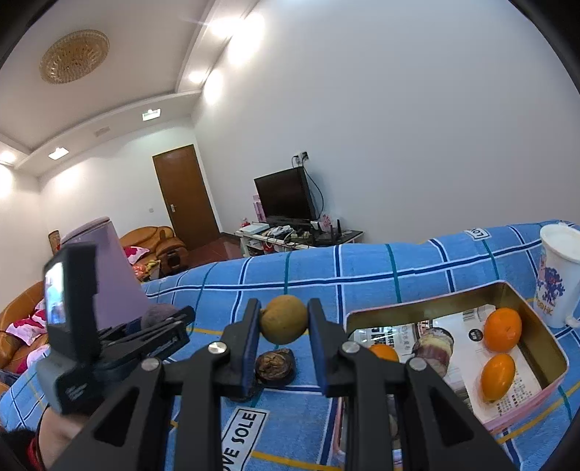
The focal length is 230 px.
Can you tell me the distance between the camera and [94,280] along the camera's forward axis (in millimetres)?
104

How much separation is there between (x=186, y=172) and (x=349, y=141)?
3717mm

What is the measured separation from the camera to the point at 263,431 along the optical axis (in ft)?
0.454

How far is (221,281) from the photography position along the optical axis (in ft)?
1.202

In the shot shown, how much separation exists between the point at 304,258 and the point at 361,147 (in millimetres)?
1236

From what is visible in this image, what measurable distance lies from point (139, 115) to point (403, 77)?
4071 mm

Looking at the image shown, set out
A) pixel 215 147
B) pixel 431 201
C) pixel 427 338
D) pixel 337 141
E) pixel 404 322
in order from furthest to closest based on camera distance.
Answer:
pixel 215 147, pixel 337 141, pixel 431 201, pixel 404 322, pixel 427 338

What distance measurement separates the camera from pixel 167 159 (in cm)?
382.0

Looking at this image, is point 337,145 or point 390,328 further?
point 337,145

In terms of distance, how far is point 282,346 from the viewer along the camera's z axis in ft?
0.816

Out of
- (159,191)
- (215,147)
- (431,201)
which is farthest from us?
(159,191)

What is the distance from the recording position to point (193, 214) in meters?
4.228

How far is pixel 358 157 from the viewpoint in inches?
54.09

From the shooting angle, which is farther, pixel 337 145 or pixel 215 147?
pixel 215 147

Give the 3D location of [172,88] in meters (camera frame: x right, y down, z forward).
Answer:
(-1.875, -2.457, 2.718)

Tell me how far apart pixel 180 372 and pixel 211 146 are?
3965 millimetres

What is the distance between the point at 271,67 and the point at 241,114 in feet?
2.699

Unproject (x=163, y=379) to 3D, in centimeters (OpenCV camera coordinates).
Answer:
(-4.4, 5.0, 5.7)

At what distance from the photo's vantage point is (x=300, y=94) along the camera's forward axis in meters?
1.535

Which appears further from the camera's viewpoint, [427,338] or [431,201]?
[431,201]

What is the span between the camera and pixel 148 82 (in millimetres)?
2226

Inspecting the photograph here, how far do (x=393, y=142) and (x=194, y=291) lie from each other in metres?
1.256

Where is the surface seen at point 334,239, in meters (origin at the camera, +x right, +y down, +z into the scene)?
(0.301, 0.024, 1.500)
